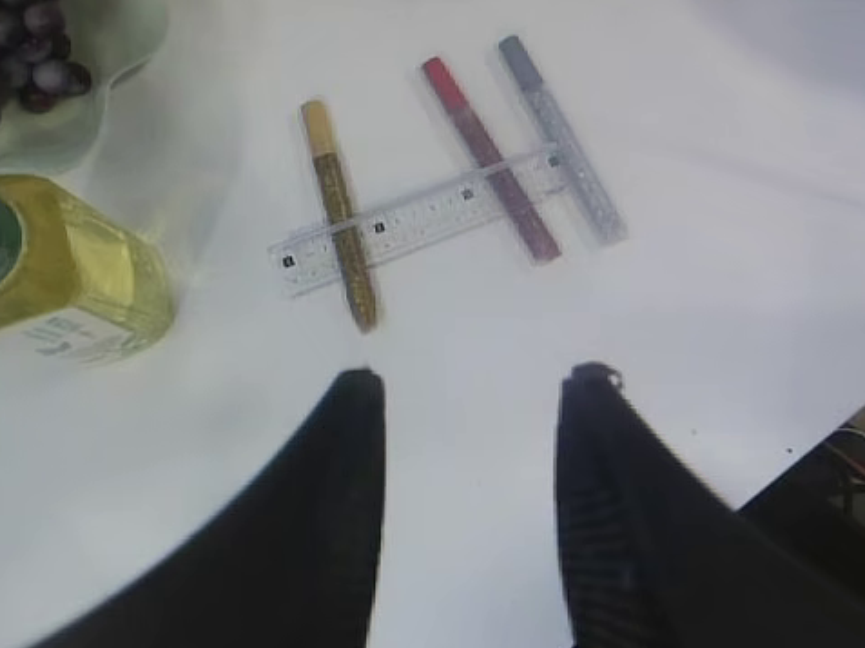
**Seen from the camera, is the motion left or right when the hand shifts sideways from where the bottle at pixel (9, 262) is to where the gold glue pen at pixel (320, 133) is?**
right

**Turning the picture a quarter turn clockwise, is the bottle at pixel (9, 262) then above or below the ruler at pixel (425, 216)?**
above

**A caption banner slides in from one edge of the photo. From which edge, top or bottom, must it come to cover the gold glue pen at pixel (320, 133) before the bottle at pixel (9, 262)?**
top

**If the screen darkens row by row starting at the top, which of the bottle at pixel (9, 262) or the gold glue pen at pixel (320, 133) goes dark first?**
the gold glue pen

